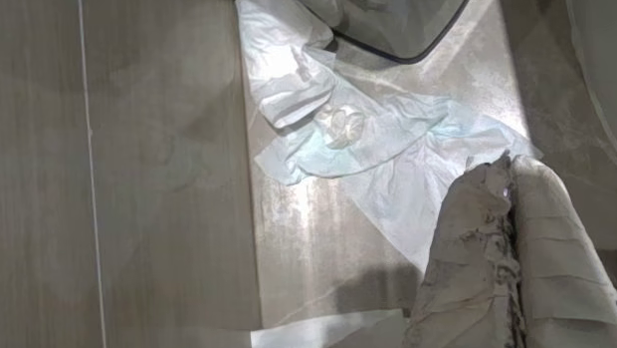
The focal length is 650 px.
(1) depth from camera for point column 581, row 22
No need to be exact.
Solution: approximately 641 mm
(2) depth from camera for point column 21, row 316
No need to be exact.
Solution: approximately 345 mm
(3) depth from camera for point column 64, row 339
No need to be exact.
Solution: approximately 374 mm
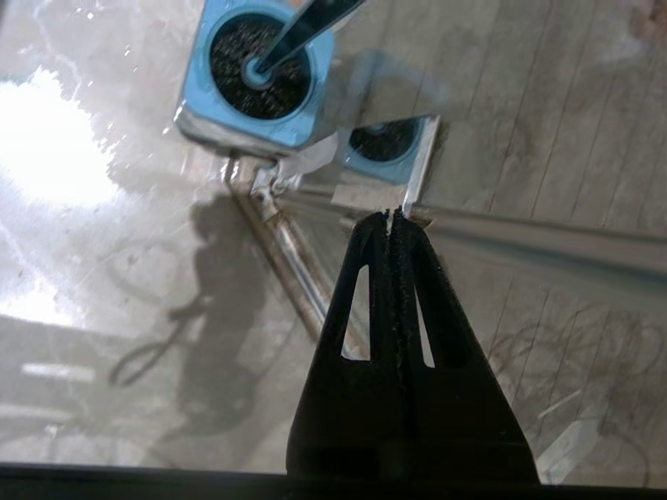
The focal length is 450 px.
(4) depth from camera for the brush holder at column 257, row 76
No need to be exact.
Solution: approximately 327 mm
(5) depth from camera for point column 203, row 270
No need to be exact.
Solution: approximately 504 mm
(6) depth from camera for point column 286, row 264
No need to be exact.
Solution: approximately 501 mm
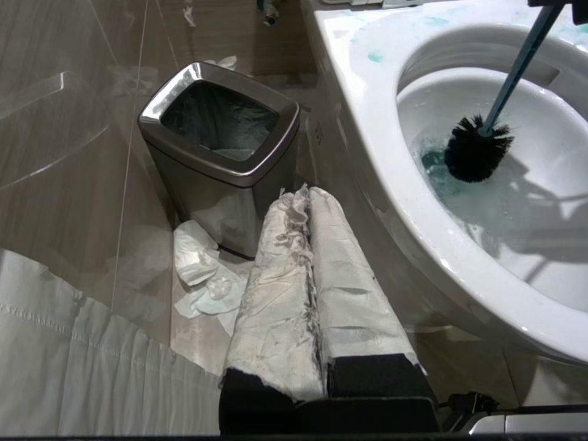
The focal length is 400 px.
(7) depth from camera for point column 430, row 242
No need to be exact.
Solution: approximately 390 mm
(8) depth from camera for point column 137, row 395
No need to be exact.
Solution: approximately 286 mm
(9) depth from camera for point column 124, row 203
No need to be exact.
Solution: approximately 579 mm
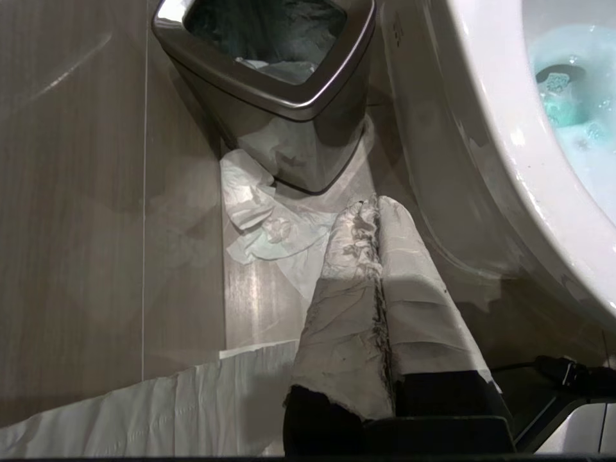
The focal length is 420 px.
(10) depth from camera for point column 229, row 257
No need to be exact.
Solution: approximately 738 mm
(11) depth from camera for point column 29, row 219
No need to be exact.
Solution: approximately 306 mm
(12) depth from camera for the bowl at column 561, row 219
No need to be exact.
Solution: approximately 279 mm
